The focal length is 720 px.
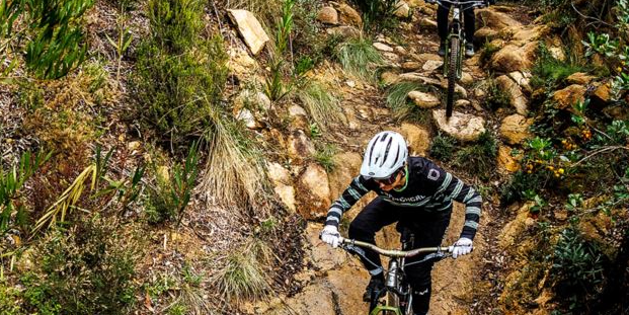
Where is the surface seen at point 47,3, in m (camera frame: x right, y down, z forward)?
(-1.84, -1.06, 4.87)

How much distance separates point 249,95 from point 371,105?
7.50 feet

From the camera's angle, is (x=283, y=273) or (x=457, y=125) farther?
(x=457, y=125)

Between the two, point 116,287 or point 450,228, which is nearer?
point 116,287

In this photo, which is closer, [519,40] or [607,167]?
[607,167]

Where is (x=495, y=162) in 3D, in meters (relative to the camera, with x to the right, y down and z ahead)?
(2.12, 0.09, 9.06)

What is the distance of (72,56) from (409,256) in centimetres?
293

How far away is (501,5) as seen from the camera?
46.1ft

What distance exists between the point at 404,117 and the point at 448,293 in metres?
3.13

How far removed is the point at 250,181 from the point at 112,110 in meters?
1.58

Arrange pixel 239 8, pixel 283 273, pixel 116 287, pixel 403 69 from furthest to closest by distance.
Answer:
pixel 403 69
pixel 239 8
pixel 283 273
pixel 116 287

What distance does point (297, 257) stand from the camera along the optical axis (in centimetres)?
729

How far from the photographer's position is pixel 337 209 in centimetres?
582

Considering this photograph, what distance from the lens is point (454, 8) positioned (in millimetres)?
9863

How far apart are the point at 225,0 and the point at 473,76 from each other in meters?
3.94

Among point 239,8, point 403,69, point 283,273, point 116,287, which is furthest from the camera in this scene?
point 403,69

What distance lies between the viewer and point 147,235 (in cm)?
644

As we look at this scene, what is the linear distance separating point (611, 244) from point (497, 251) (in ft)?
4.28

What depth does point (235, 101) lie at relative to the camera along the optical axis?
8151 mm

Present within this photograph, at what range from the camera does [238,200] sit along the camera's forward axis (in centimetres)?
736

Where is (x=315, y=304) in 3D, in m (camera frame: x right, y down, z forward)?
(0.00, 1.40, 6.83)

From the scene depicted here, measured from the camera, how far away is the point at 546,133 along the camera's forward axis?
906 cm

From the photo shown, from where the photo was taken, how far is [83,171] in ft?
20.7
